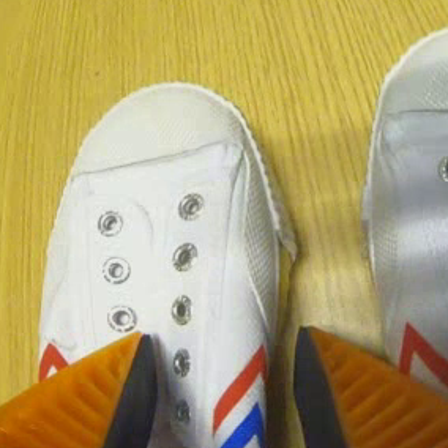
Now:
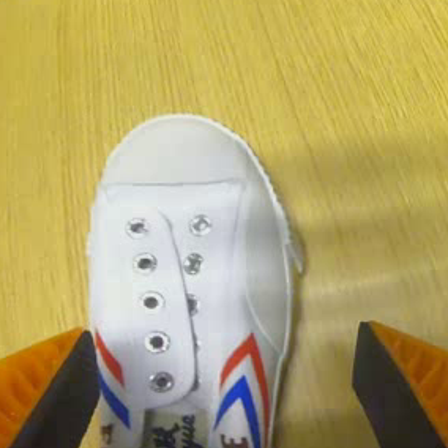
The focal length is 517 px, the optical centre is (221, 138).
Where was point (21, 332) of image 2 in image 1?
hidden
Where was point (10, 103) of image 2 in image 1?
[197, 42]
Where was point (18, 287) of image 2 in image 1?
hidden
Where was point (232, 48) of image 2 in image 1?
out of view
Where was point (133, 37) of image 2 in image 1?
out of view
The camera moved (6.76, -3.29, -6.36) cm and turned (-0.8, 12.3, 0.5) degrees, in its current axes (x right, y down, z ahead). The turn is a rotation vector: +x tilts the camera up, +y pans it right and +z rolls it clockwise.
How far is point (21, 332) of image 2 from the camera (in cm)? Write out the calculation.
Match in image 1: hidden, so can't triangulate
Depth by eye ≈ 24.0 cm
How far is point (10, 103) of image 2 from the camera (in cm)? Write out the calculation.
Match in image 1: (197, 42)
Lens distortion: too large to triangulate
Depth by eye ≈ 30.9 cm
